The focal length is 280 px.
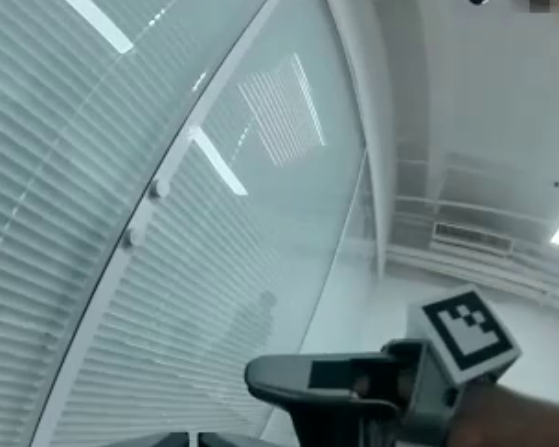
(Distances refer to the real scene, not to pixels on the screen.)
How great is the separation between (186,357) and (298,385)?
55.4 cm

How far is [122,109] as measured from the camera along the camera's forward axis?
42.9cm

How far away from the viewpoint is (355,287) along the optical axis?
7.929 feet

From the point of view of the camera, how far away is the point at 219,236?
27.24 inches

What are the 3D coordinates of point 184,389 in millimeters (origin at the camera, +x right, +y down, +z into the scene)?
(-233, 436, 613)

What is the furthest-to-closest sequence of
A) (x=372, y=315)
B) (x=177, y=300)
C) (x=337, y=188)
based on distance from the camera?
(x=372, y=315), (x=337, y=188), (x=177, y=300)

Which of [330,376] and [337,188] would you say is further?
[337,188]

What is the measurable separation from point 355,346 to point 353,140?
2.623 m

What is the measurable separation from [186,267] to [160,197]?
174 millimetres

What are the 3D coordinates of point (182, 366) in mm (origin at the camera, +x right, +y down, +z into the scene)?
(-230, 358, 600)

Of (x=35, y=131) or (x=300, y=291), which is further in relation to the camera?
(x=300, y=291)

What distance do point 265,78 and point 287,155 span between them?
0.261m

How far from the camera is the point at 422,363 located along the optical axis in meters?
0.159

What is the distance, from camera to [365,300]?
3171 mm

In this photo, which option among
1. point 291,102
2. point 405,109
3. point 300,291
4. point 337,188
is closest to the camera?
point 291,102

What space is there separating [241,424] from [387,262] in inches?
141.55

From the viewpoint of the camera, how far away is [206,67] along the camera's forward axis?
605 mm

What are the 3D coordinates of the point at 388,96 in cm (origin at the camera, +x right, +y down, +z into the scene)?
(103.4, -117.9, 264.1)

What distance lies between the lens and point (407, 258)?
12.505 feet

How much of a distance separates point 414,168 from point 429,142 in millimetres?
423

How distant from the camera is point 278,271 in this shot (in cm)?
102.2

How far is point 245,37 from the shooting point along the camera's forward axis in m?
0.704

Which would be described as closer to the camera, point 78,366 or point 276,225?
point 78,366
